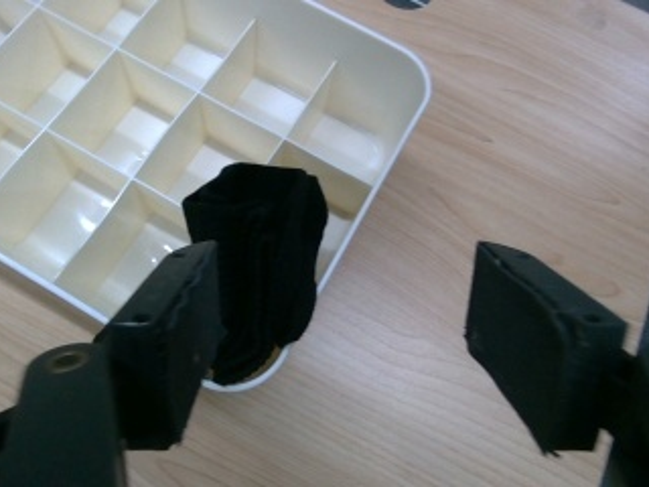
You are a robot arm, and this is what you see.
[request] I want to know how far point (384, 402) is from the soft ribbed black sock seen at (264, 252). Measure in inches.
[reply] 5.1 inches
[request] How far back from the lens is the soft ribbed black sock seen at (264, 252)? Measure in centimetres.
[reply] 18.5 centimetres
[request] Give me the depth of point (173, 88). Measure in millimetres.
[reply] 260 millimetres
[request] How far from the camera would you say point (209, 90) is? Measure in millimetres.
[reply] 259 millimetres
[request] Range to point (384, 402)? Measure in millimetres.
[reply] 257 millimetres
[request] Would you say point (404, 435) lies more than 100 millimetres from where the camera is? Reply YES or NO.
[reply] YES
